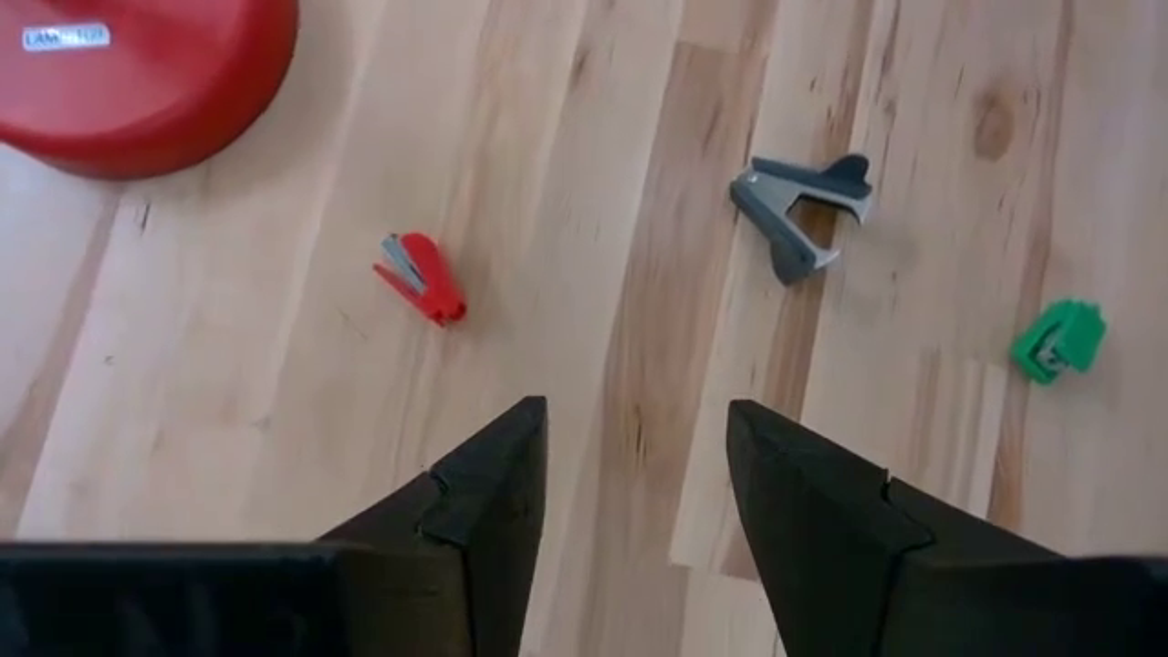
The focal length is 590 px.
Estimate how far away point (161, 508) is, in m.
0.24
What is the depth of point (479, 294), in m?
0.26
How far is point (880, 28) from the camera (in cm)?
27.6
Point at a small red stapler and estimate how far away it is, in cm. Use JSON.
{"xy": [424, 280], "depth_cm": 24.3}
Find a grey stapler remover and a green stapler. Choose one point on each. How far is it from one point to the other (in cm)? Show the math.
Grey stapler remover: at (802, 194), depth ≈ 24.9 cm
Green stapler: at (1061, 342), depth ≈ 24.1 cm
Offset across the image ≈ 12.2 cm
Depth offset = 24.9 − 24.1 = 0.8 cm
Total distance = √(offset across the image² + depth offset²) = √(12.2² + 0.8²) = 12.2 cm
